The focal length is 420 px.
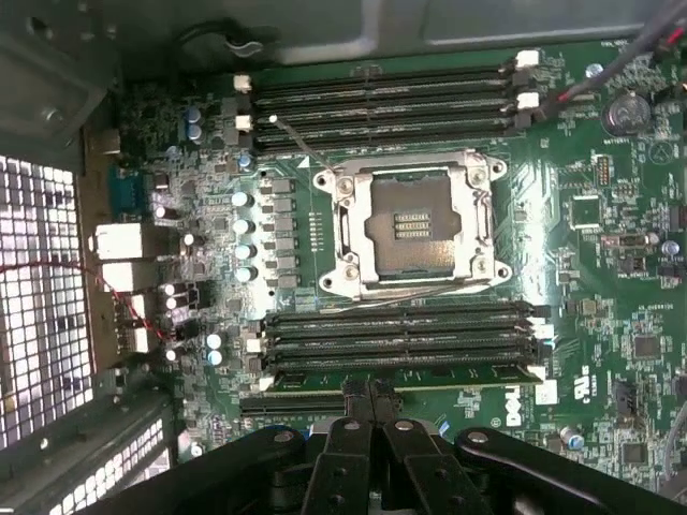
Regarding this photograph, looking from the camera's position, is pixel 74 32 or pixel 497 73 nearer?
pixel 74 32

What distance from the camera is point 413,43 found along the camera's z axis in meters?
0.221

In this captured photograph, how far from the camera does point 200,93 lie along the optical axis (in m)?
0.237

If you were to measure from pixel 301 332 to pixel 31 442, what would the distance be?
0.421ft

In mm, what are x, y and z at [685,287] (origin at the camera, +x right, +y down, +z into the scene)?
(183, 13, 222)

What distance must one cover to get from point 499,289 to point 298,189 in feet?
0.404

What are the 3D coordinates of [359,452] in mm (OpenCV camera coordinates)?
(4, 41, 92)

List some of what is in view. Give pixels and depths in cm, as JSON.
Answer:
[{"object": "ram", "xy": [403, 376], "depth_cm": 23.0}, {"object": "green motherboard", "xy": [602, 267], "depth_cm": 22.5}, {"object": "square metal processor socket", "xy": [414, 220], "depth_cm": 23.1}]

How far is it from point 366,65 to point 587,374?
0.680ft

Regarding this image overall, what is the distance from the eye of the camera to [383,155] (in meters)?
0.232

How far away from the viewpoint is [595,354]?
228 mm

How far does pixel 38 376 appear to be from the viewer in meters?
0.177

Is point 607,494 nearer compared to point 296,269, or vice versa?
point 607,494

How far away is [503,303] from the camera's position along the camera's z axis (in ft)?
0.749

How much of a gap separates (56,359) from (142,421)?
0.176ft

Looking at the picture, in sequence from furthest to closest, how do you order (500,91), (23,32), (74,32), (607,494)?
(500,91), (74,32), (23,32), (607,494)

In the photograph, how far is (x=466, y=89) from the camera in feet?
0.733

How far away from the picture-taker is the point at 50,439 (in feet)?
0.593
